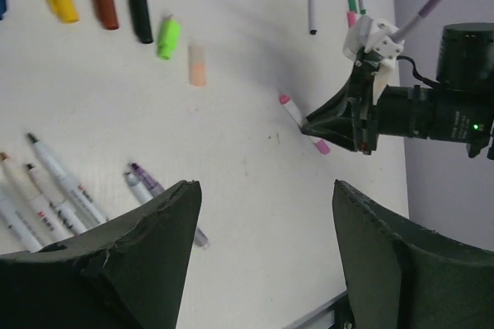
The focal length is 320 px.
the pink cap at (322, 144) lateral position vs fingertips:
8.2 cm right
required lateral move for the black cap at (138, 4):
left
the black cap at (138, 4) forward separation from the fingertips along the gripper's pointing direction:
18.0 cm
